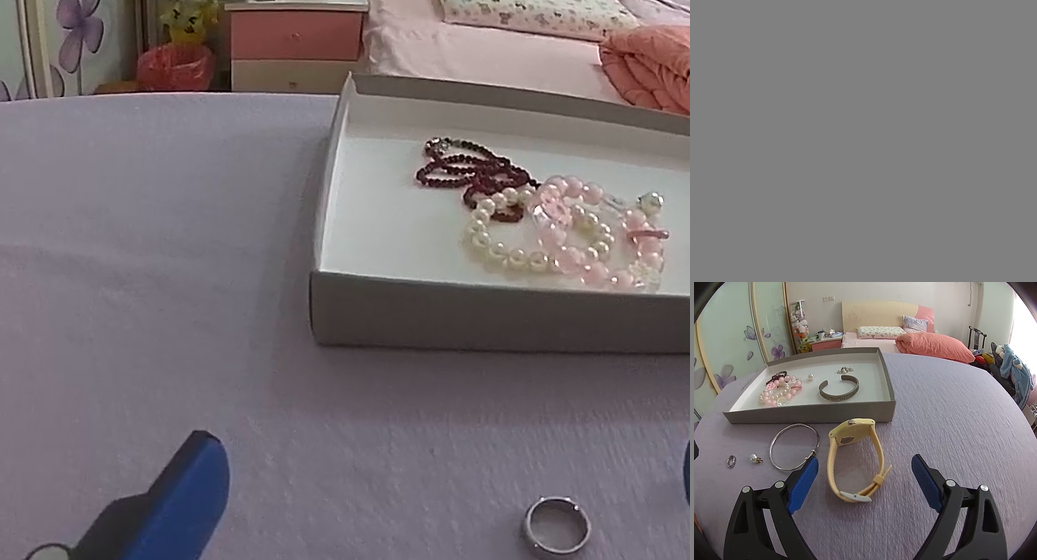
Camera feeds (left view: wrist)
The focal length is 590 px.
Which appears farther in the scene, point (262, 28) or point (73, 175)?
point (262, 28)

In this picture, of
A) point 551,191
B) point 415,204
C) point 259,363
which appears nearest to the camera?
point 259,363

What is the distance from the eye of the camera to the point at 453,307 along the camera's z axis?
20.8 centimetres

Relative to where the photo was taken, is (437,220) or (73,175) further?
(73,175)

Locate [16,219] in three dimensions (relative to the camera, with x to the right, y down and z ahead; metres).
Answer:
(-0.183, -0.032, 0.290)

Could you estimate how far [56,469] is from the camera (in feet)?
0.584

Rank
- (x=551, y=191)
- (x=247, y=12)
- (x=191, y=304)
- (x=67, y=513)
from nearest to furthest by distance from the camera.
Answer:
(x=67, y=513) < (x=191, y=304) < (x=551, y=191) < (x=247, y=12)

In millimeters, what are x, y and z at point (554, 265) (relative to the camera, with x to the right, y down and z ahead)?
(94, -7, 255)

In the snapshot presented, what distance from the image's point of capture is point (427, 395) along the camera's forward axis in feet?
0.681

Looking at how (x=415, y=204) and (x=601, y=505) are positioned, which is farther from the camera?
(x=415, y=204)

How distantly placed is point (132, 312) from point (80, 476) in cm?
8.0

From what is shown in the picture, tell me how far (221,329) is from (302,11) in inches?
70.05

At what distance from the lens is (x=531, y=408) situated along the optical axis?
0.666 feet

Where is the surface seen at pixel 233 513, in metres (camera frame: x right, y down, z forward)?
(-0.036, 0.071, 0.170)

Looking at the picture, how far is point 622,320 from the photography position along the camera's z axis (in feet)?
0.684

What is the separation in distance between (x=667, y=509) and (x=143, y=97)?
0.419 m

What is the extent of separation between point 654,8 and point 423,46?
101.0 centimetres

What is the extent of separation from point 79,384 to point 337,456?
4.01 inches

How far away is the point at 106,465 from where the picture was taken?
0.593 feet

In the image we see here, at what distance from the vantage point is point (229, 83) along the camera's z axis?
2007 millimetres

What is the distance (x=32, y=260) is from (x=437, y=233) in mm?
202

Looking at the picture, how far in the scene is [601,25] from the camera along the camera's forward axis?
1610 millimetres

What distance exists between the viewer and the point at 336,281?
0.204 m
